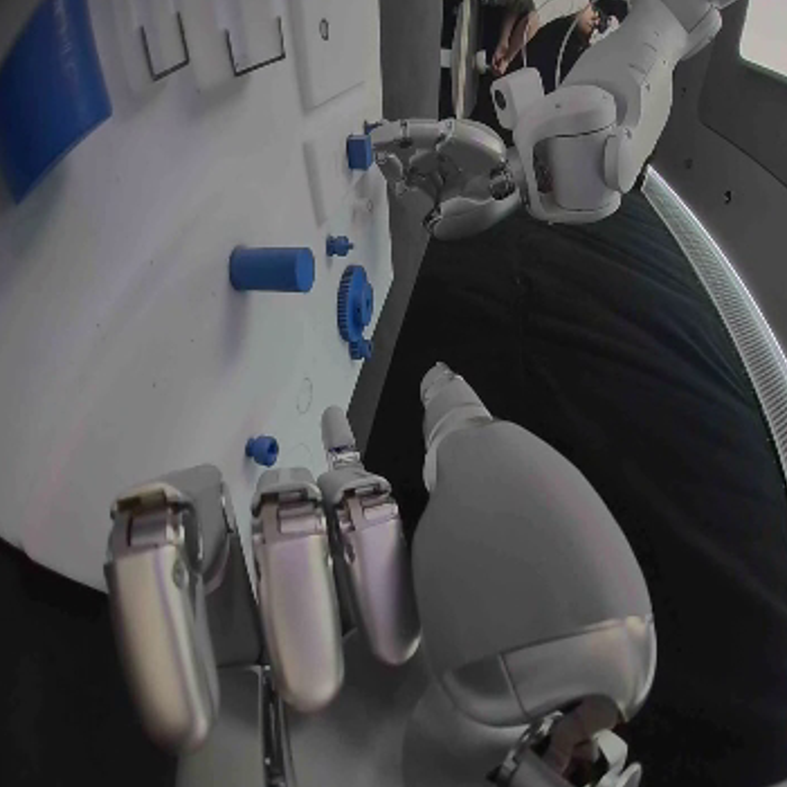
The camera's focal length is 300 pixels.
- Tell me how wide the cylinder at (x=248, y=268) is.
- 1.5 centimeters
